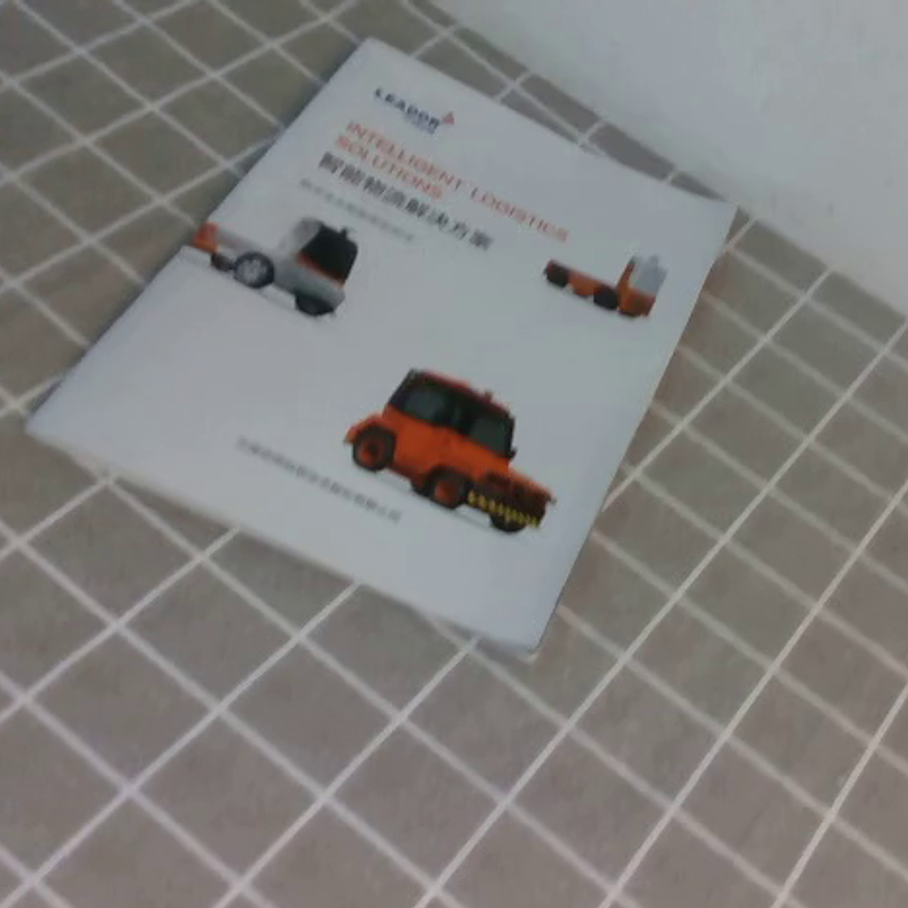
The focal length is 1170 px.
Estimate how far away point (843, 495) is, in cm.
53.1
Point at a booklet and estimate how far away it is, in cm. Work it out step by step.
Pixel: (387, 330)
Opposite edges: (193, 234), (631, 437)
Apparent size = √((631 - 193)² + (437 - 234)²) = 483 px
Real size ≈ 21.1 cm
Depth = focal length × real size / apparent size = 1170 × 21.1 / 483 = 51.1 cm
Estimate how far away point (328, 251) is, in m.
0.53
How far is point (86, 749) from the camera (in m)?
0.39
